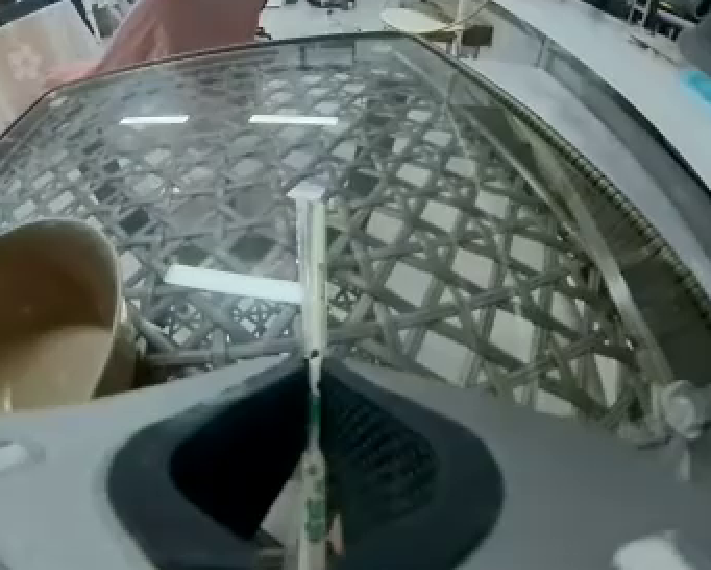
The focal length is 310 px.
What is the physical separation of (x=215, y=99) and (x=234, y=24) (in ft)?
1.855

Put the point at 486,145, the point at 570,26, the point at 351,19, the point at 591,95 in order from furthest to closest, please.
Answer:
the point at 351,19 > the point at 591,95 > the point at 570,26 > the point at 486,145

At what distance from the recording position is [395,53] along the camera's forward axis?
343mm

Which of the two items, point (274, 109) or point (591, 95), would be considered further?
point (591, 95)

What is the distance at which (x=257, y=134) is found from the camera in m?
0.240

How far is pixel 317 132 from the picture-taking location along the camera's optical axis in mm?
243

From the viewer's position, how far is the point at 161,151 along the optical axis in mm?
225

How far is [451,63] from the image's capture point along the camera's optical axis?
12.82 inches

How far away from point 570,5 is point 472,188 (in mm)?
1558

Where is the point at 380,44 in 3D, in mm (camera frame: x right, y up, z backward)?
(44, 331, -356)

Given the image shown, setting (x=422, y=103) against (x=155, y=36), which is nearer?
(x=422, y=103)

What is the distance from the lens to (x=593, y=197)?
20.6 centimetres

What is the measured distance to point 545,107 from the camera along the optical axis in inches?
47.45

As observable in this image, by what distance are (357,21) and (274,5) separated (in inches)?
71.62

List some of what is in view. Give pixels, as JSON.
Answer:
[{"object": "lattice table", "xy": [480, 193]}, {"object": "bowl", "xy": [21, 324]}]

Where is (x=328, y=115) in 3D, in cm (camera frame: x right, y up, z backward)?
(-2.3, 15.4, -25.9)

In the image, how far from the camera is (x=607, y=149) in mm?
1036

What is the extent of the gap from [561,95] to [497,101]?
157.0 centimetres
